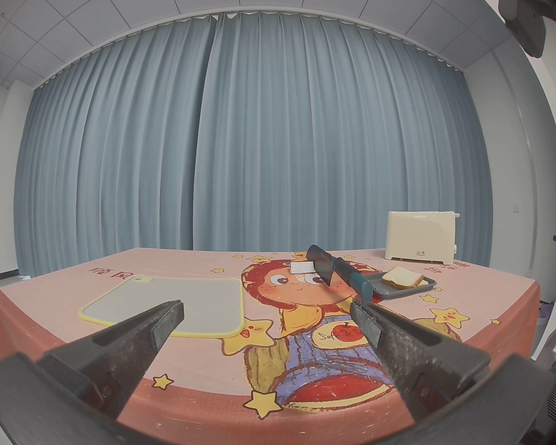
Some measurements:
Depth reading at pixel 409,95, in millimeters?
approximately 1252mm
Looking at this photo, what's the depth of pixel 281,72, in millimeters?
approximately 1139mm
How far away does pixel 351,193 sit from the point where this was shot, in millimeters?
approximately 1238mm
